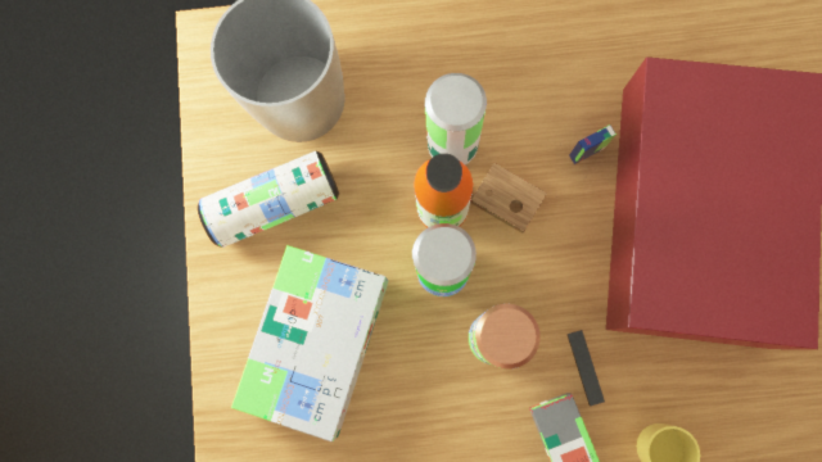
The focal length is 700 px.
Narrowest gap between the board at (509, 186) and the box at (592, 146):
0.045 meters
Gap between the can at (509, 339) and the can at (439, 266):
0.032 meters
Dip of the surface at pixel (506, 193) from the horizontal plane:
1 degree
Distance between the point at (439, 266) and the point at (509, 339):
0.082 meters
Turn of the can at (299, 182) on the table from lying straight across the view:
23 degrees
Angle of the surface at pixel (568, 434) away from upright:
90 degrees
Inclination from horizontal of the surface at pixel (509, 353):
0 degrees
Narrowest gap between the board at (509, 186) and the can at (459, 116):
0.021 meters
